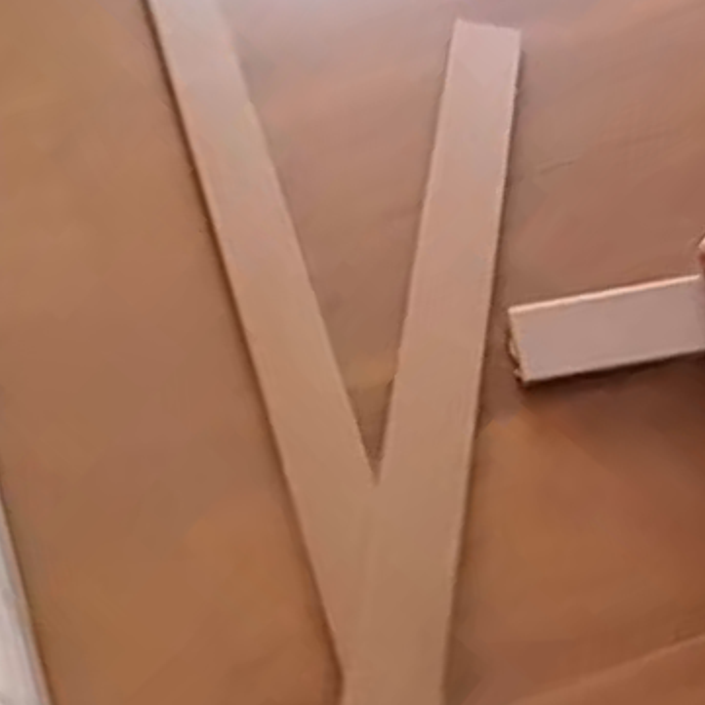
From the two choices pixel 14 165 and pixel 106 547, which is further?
pixel 14 165

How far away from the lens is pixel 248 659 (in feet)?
1.947

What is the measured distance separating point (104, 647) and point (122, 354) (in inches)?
6.86

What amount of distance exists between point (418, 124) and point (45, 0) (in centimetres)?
27.5

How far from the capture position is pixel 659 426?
0.665 meters

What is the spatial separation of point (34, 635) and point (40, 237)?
246 millimetres

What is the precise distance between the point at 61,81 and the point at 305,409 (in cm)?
28.7

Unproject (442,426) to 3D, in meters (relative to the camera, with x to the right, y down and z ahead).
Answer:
(0.051, 0.043, 0.651)

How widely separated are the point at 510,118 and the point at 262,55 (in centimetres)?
17.5

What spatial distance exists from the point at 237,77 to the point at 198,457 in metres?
0.273

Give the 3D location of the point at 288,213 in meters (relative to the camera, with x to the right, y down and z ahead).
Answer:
(-0.042, -0.090, 0.712)

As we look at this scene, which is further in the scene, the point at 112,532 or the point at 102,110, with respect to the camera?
the point at 102,110

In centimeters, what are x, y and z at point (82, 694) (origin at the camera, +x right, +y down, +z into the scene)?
(-14.4, 18.3, 57.8)

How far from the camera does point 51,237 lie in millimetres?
681

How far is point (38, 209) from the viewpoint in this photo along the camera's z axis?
68.6cm

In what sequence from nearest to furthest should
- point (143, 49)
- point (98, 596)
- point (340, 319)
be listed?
point (98, 596) → point (340, 319) → point (143, 49)

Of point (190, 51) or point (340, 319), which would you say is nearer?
point (340, 319)

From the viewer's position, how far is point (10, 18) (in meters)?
0.743

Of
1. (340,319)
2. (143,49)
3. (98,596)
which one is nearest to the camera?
(98,596)

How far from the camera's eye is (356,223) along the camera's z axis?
28.08 inches

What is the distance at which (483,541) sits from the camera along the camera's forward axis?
62.2 cm

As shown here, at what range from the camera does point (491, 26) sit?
0.781 m

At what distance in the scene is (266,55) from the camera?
0.757 meters
